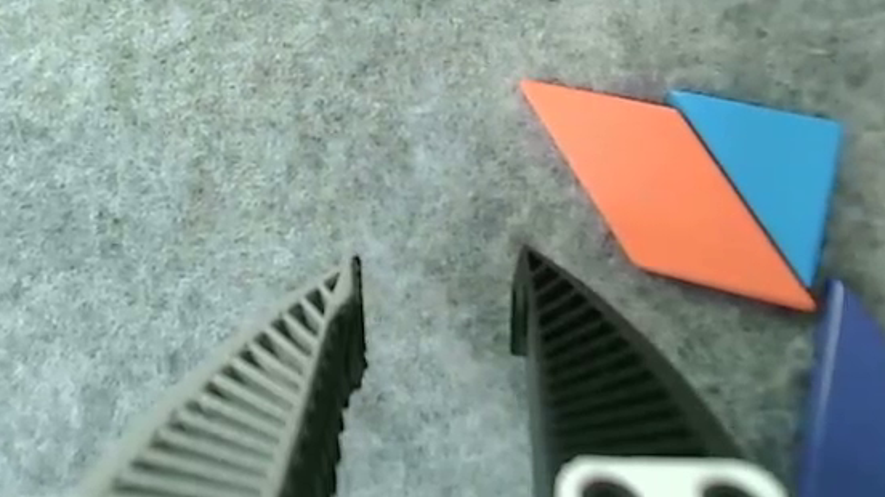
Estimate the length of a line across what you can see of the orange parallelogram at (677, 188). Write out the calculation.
True size ≈ 2.5 cm
Edge pixels: (615, 233), (714, 162)
Apparent size = √((714 − 615)² + (233 − 162)²) = 122 px
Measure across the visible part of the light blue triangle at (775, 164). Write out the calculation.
True size ≈ 2.3 cm
Edge pixels: (739, 191), (836, 120)
Apparent size = √((836 − 739)² + (191 − 120)²) = 120 px
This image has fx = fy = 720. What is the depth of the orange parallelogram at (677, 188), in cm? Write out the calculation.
Distance = focal length × true size ÷ apparent size = 720 × 2.5 ÷ 122 = 14.8 cm
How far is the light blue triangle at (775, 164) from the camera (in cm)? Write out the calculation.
Distance = focal length × true size ÷ apparent size = 720 × 2.3 ÷ 120 = 13.8 cm
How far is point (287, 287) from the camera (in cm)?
16.5
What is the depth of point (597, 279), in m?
0.154
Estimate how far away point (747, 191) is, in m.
0.147
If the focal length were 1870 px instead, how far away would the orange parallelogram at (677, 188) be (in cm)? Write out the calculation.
Distance = focal length × true size ÷ apparent size = 1870 × 2.5 ÷ 122 = 38.3 cm
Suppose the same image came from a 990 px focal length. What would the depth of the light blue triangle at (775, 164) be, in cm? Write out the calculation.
Distance = focal length × true size ÷ apparent size = 990 × 2.3 ÷ 120 = 19.0 cm
